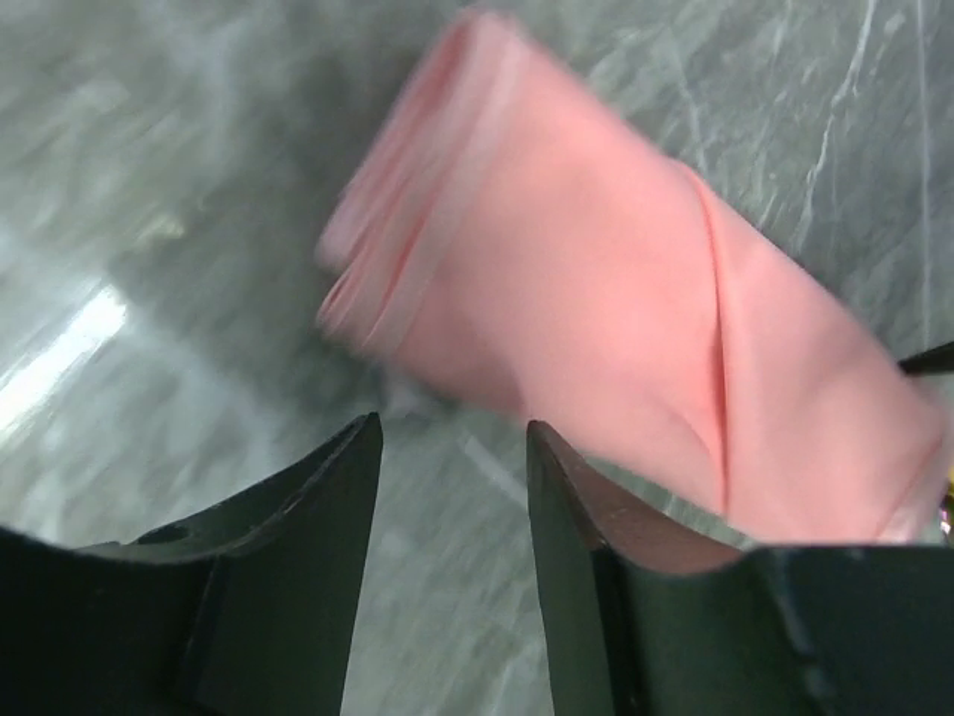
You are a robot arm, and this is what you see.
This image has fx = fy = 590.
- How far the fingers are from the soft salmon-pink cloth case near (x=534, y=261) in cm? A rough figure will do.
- 5 cm
